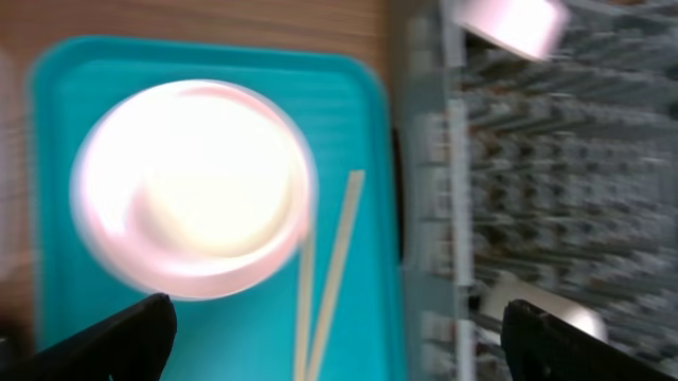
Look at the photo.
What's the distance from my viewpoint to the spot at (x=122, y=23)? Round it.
It's about 30 centimeters away.
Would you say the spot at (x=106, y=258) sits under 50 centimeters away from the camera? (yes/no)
Yes.
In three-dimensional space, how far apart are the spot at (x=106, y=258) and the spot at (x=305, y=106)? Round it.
About 22 centimeters, straight-line.
